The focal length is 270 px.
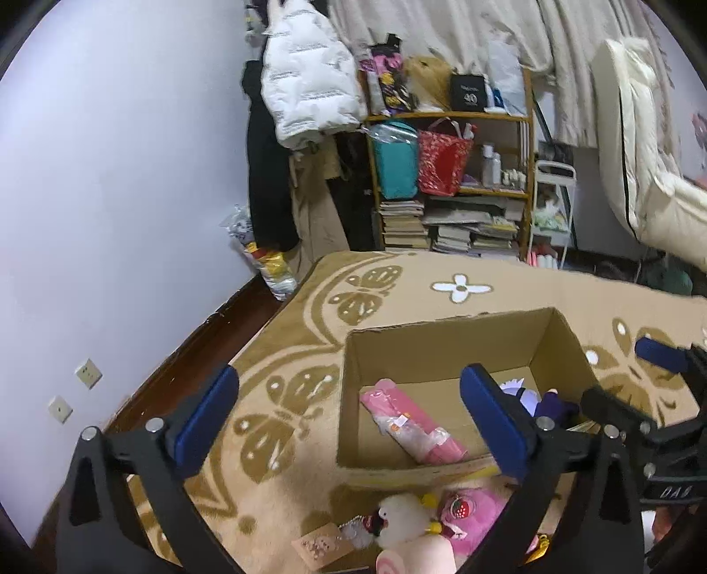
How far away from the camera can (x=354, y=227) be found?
125.4cm

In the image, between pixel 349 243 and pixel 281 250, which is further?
pixel 349 243

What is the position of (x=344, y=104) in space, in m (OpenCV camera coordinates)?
(-0.017, -0.589, 0.729)

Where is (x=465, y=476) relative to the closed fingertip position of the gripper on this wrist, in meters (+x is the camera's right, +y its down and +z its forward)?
(0.106, 0.136, 0.058)

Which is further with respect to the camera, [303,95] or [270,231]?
[270,231]

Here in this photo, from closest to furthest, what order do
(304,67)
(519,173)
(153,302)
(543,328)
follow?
1. (543,328)
2. (304,67)
3. (153,302)
4. (519,173)

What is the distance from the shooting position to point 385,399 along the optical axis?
291 mm

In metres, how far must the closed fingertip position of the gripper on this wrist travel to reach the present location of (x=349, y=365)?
0.136

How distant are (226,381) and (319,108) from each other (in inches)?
33.65

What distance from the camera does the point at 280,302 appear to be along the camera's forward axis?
1370mm

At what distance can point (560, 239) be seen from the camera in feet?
3.550

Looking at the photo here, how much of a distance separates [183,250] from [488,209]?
132.3cm

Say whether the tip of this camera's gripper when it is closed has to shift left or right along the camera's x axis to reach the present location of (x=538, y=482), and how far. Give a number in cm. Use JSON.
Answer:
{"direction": "right", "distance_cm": 4.6}

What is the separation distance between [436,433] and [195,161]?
1191 mm

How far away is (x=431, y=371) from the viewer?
12.30 inches

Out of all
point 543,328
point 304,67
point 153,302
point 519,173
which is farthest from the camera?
point 519,173

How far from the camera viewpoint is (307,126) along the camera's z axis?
2.378 feet

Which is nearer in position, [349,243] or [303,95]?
[303,95]

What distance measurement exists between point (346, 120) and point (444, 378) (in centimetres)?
79.1

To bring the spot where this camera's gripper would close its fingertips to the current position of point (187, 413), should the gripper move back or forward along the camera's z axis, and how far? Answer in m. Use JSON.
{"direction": "back", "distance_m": 0.064}

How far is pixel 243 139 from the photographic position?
108.0cm

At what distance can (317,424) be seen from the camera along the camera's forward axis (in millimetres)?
306

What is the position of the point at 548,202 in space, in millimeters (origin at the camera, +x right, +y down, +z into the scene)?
(863, -376, 912)

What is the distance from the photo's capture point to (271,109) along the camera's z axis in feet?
2.320

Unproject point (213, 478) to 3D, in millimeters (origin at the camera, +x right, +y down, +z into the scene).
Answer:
(-172, 241, 250)

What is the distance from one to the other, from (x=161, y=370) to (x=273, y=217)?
80.2 centimetres

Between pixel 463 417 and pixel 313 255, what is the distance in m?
1.073
